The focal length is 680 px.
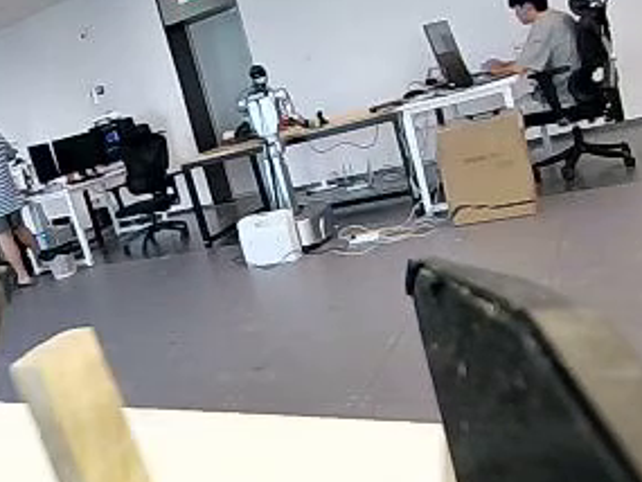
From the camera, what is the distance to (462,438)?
86mm

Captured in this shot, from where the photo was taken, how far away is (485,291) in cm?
8.0

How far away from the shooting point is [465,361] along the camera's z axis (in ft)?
0.275

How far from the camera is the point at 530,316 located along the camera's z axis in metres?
0.074

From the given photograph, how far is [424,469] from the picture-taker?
46.0 centimetres

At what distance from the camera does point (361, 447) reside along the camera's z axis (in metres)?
0.500

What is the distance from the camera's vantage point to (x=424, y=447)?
1.583 ft
